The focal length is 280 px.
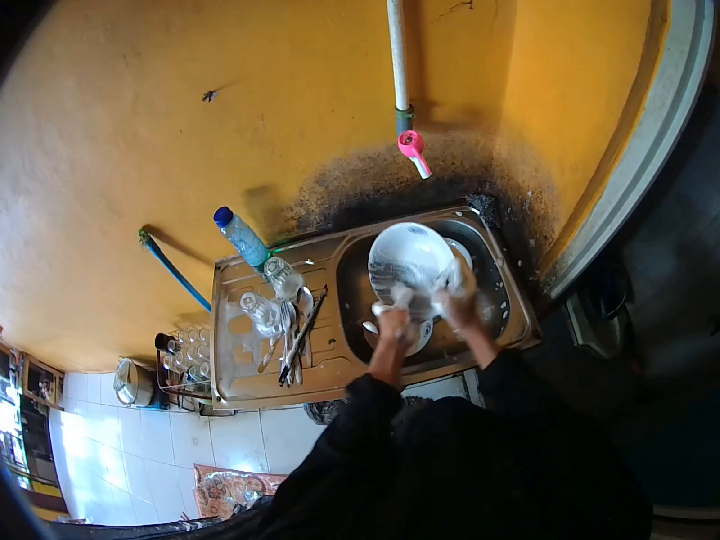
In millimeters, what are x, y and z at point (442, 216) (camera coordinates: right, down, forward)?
(208, -138, 682)

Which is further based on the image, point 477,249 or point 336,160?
point 477,249

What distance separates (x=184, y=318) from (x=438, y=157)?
40.55 inches

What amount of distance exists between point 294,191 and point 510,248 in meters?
0.502

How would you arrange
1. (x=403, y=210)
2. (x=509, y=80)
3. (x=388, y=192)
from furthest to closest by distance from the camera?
(x=403, y=210)
(x=388, y=192)
(x=509, y=80)

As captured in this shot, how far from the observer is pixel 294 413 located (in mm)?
1278

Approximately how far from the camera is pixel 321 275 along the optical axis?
25.49 inches

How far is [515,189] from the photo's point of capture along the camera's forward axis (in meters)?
0.495

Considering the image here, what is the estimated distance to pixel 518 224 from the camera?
0.517 meters

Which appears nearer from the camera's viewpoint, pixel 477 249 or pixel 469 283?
pixel 469 283

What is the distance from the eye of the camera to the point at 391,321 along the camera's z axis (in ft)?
1.454

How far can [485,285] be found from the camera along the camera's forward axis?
623 millimetres

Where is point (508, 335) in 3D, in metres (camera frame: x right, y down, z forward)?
(0.293, 0.132, 0.485)

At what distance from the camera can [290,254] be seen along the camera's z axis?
75.1cm

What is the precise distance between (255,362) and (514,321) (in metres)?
0.567

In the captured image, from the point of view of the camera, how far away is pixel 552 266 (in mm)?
454

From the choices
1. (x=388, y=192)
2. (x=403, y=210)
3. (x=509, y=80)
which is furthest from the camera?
(x=403, y=210)

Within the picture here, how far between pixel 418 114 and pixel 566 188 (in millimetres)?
292

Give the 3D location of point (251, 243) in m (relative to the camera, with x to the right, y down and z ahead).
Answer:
(-0.244, -0.058, 0.587)

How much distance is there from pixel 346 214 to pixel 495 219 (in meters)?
0.361

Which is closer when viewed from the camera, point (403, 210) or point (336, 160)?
point (336, 160)

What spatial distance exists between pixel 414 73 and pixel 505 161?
27.2 cm

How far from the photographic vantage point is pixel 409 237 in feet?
1.594
